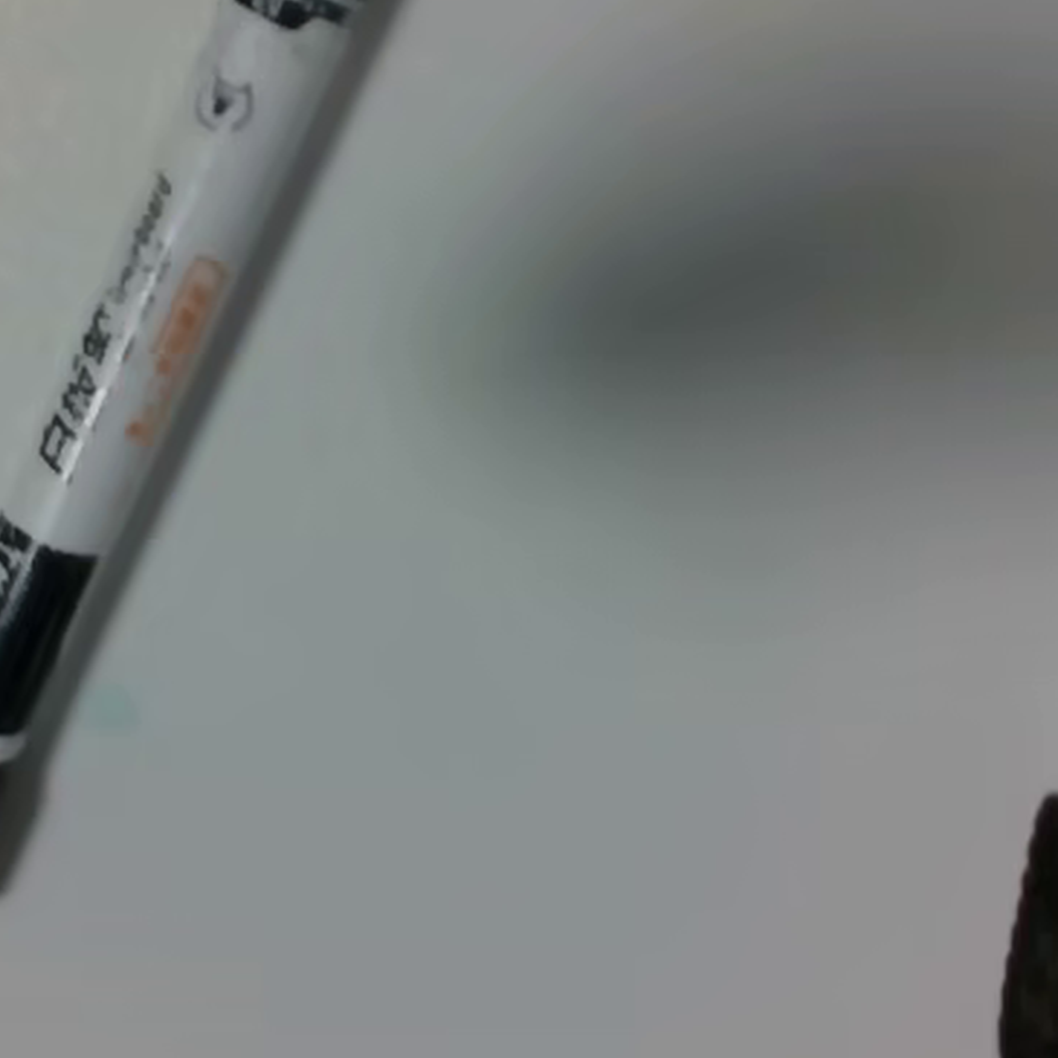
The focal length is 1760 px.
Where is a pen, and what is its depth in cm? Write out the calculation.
Position in the image: (117, 421)
Opposite edges: (52, 408), (159, 454)
Size in the image = √((159 - 52)² + (454 - 408)²) = 116 px
Real size ≈ 1.4 cm
Depth = focal length · real size / size in the image = 1760 · 1.4 / 116 = 21.2 cm
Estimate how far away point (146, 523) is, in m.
0.232
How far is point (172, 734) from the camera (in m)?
0.242
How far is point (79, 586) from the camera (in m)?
0.221
